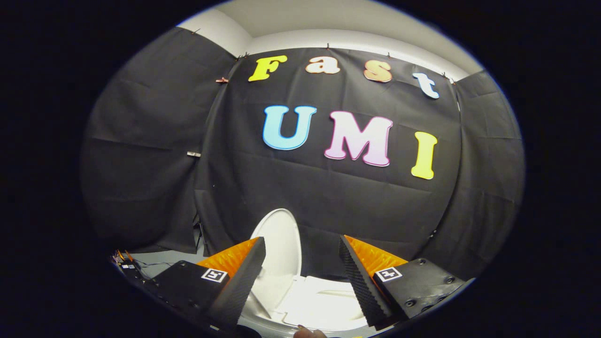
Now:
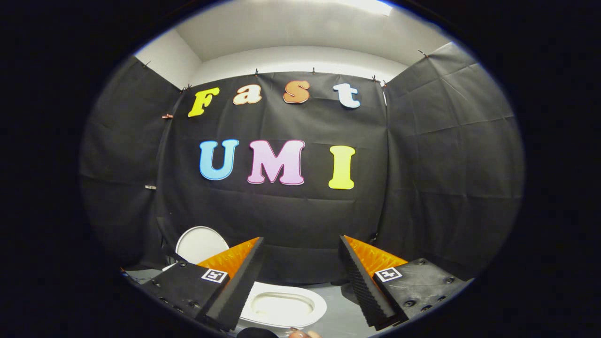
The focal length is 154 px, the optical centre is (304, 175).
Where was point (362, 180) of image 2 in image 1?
[440, 172]
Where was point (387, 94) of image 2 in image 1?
[458, 92]
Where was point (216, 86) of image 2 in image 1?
[282, 54]
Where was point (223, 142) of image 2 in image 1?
[296, 109]
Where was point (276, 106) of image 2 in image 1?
[358, 81]
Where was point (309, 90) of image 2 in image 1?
[390, 72]
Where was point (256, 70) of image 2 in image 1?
[328, 45]
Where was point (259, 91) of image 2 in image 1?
[336, 63]
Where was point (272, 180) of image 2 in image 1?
[354, 157]
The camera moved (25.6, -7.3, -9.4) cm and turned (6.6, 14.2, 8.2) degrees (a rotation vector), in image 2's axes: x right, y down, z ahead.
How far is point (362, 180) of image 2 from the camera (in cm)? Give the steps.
Match in image 1: (440, 172)
Lens distortion: too large to triangulate
Depth ~ 94.4 cm
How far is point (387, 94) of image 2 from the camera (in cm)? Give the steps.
Match in image 1: (458, 92)
Lens distortion: too large to triangulate
Depth ~ 93.3 cm
